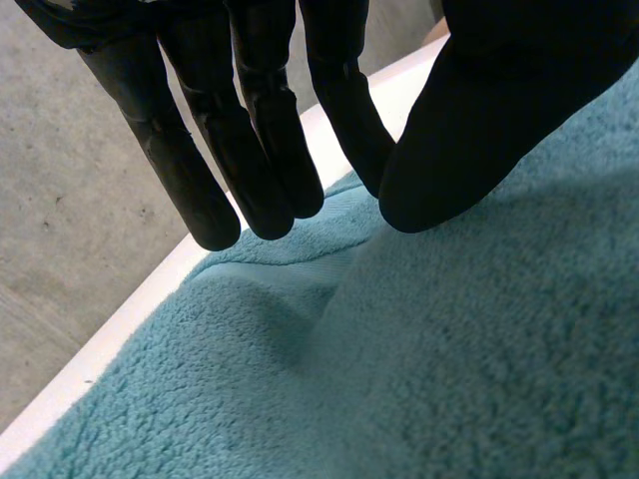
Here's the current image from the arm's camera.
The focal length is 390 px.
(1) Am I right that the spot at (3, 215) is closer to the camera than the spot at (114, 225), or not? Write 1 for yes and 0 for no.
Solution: 1
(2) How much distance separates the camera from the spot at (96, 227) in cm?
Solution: 58.2cm
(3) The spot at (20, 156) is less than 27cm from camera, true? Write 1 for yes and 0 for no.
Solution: 0
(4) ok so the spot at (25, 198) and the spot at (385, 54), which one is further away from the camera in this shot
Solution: the spot at (385, 54)
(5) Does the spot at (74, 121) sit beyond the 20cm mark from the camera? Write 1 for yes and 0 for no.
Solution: 1
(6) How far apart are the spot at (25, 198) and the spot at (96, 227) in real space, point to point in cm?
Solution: 9.3cm
